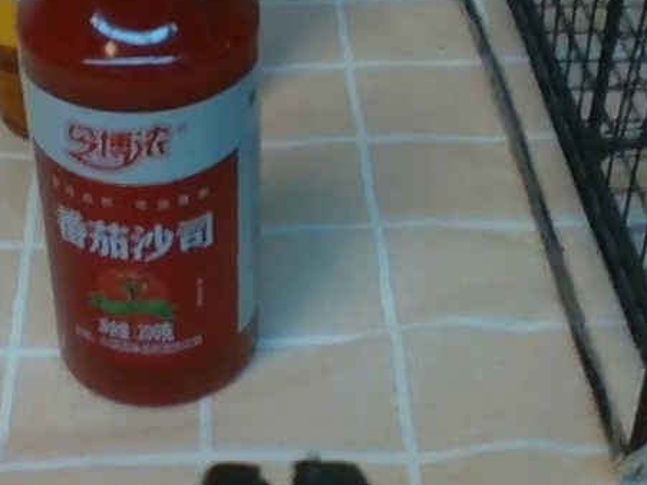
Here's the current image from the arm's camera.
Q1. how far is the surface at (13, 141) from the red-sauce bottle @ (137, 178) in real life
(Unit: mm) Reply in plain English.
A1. About 137 mm.

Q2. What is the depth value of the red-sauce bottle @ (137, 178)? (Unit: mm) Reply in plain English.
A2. Looks like 261 mm.

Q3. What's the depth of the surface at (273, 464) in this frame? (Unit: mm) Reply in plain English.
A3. 298 mm or so.

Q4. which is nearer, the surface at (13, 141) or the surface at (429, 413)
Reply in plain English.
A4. Closer: the surface at (429, 413)

